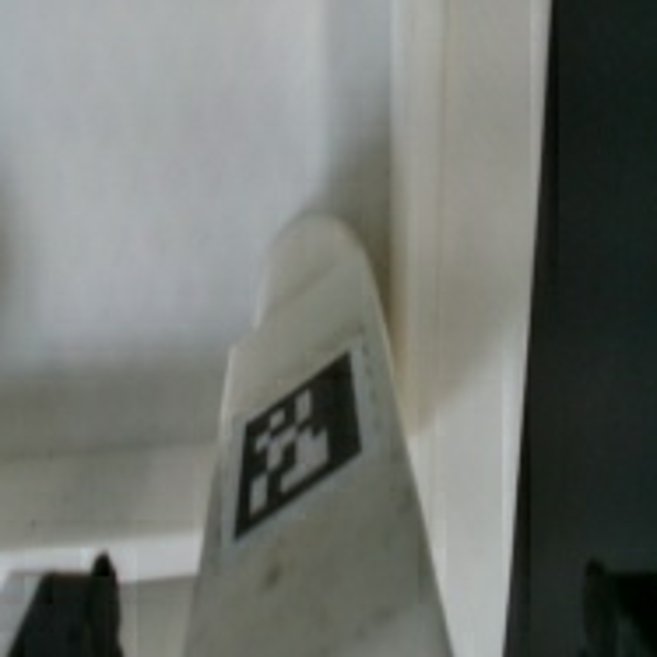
<question>what depth is the spot at column 384, row 12 at
(in inches) Just the number.</question>
<answer>5.4</answer>
<question>How much distance separates the camera from the spot at column 381, row 72? (in inches) Just the number.</question>
<answer>5.5</answer>
<question>What's the camera's distance to the spot at column 314, row 54? (in inches) Just the number.</question>
<answer>5.4</answer>
<question>Depth to the spot at column 54, row 240, please. (in inches) Just the number.</question>
<answer>5.6</answer>
<question>Which is closest to the camera between the spot at column 335, row 152 and the spot at column 490, row 131?</question>
<answer>spot at column 490, row 131</answer>
<question>Please report the distance between the lens and the spot at column 339, row 47. (in inches) Just the number.</question>
<answer>5.4</answer>
